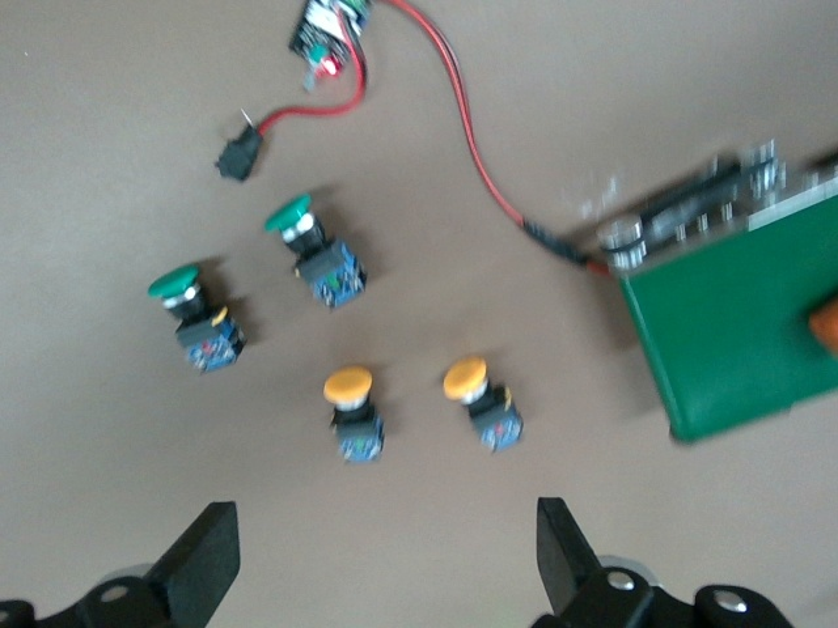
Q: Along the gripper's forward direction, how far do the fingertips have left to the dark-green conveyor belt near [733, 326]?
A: 17.3 cm forward.
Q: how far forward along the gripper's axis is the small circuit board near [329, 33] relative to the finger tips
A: Approx. 16.8 cm.
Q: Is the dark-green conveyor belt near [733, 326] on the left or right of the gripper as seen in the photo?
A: Right, that's it.
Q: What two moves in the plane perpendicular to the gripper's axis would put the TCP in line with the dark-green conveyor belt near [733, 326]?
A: The gripper should go 21.5 cm right and 4.3 cm up.
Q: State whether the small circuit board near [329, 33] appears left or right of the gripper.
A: From what I can see, left.
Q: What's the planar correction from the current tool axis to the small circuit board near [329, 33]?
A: The in-plane displacement from the gripper axis to the small circuit board near [329, 33] amounts to 4.8 cm left and 22.6 cm up.
